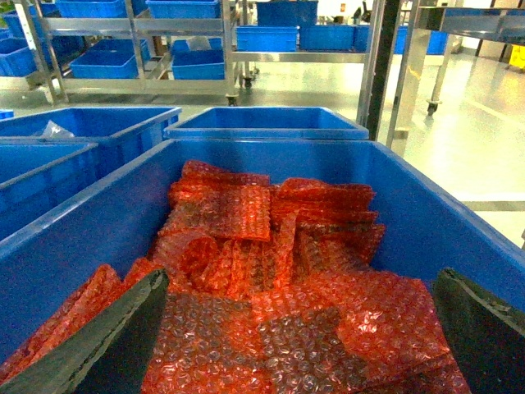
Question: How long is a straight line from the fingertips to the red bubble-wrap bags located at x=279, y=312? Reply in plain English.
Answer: The gap between the jaw tips and the red bubble-wrap bags located at x=279, y=312 is about 0.18 metres.

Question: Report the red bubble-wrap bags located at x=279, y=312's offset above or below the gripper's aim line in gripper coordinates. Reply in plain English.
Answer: The TCP, moving up or down in gripper coordinates to center on the red bubble-wrap bags located at x=279, y=312, needs to go 0.14 metres down.

